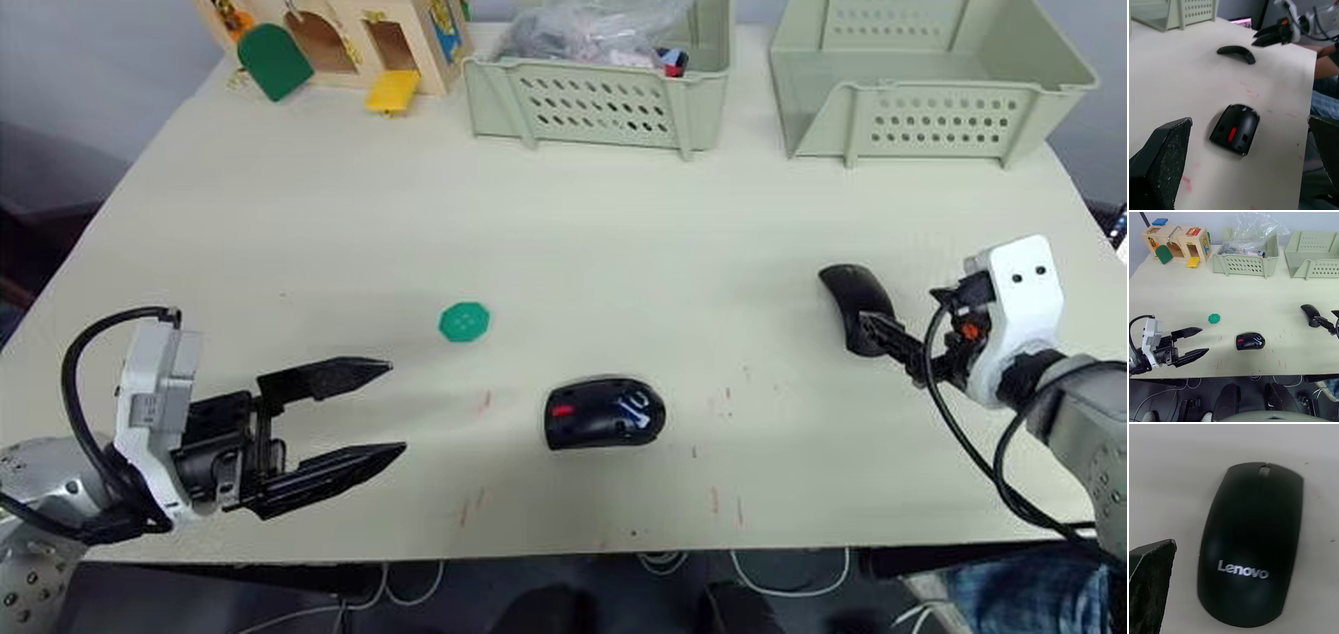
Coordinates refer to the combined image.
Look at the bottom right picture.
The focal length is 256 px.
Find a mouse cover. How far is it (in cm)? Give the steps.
Location: (1251, 552)
Edges: (1202, 535), (1296, 553)
Size in pixels = √((1296 - 1202)² + (553 - 535)²) = 96 px
Physical size ≈ 5.3 cm
Distance from the camera = focal length × physical size / size in pixels = 256 × 5.3 / 96 = 14.1 cm
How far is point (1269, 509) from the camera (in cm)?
14.6
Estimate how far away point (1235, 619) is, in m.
0.128
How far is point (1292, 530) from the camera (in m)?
0.142
